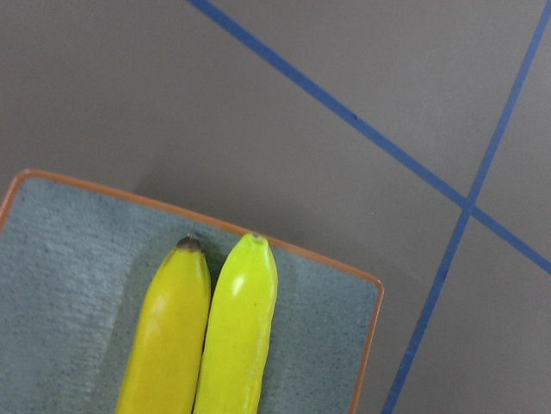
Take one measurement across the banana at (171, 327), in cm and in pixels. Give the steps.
Physical span ≈ 3.4 cm
Opposite edges: (138, 320), (203, 335)
Apparent span = sqrt((203 - 138)^2 + (335 - 320)^2) = 67 px
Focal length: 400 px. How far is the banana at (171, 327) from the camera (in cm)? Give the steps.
Depth = focal length * physical span / apparent span = 400 * 3.4 / 67 = 20.3 cm
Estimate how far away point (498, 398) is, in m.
0.363
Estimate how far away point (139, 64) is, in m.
0.268
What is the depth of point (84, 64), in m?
0.256
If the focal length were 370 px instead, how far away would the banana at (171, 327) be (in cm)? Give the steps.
Depth = focal length * physical span / apparent span = 370 * 3.4 / 67 = 18.8 cm
